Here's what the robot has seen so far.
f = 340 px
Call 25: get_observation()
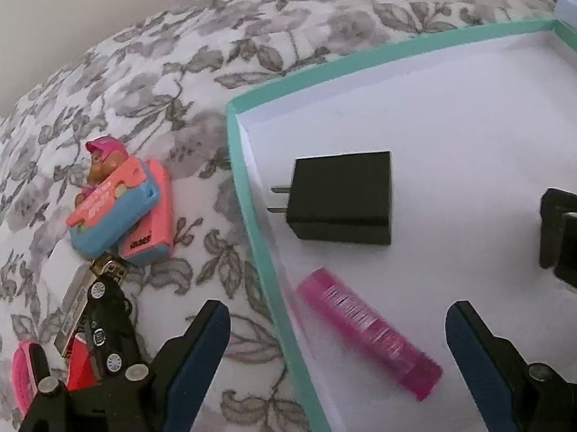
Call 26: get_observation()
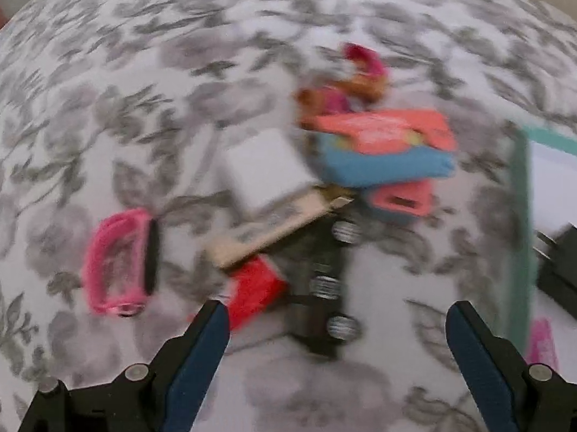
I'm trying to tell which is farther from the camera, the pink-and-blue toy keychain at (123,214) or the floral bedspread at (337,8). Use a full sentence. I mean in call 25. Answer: Between the pink-and-blue toy keychain at (123,214) and the floral bedspread at (337,8), the one lying at greater depth is the floral bedspread.
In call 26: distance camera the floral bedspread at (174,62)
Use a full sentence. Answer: The floral bedspread at (174,62) appears at a camera distance of 0.232 metres.
